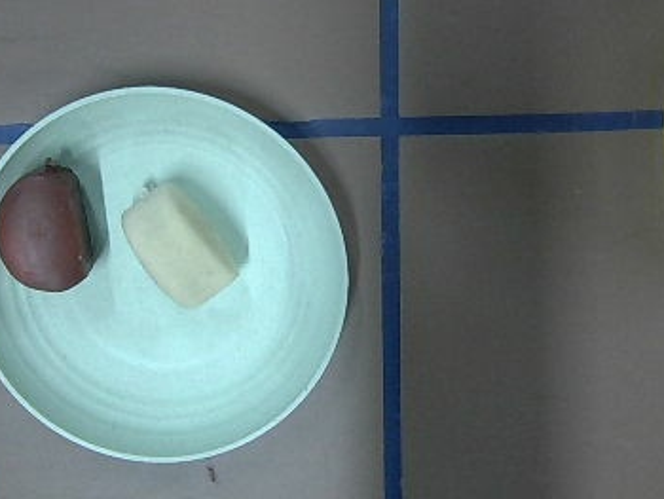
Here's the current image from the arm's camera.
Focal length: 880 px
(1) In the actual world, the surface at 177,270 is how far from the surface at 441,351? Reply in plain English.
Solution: Just about 6.2 in.
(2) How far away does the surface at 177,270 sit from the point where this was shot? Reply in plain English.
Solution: About 17.4 in from the camera.
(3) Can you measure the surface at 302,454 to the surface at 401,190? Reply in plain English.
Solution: About 6.4 in apart.
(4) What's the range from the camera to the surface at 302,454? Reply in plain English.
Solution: Looks like 20.0 in.
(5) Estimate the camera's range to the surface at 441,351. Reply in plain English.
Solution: The depth is 19.6 in.
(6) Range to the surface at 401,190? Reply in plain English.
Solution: Roughly 18.9 in.
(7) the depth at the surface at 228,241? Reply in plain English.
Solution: It's 19.0 in away.
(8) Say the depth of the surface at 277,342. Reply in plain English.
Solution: It's about 19.2 in away.
